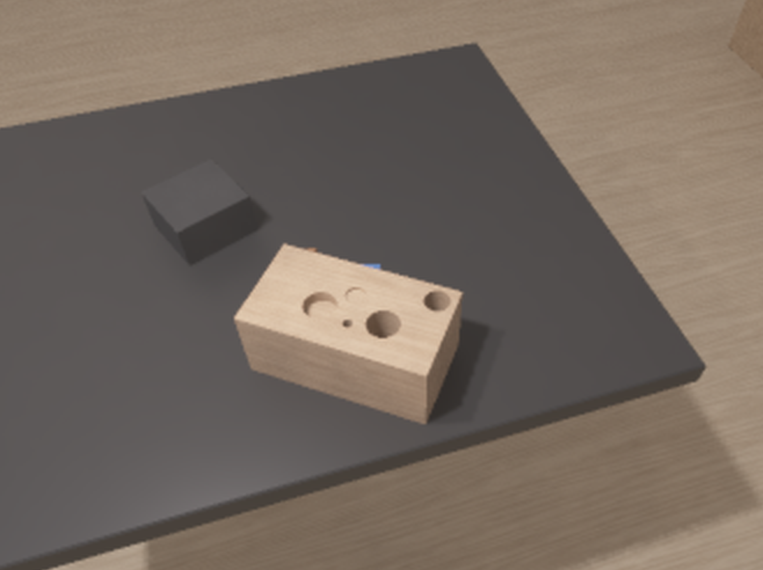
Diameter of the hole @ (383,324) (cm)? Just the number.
3

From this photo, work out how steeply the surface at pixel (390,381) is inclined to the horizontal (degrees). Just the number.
90

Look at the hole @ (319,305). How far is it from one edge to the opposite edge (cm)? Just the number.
3

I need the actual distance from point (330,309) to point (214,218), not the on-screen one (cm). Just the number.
20

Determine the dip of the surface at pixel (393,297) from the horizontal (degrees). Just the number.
1

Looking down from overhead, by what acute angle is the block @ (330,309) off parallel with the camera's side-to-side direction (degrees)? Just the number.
22

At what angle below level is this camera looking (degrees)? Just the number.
48

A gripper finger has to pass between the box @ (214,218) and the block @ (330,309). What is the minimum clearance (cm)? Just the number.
11

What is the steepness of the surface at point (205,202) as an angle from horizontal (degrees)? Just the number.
2

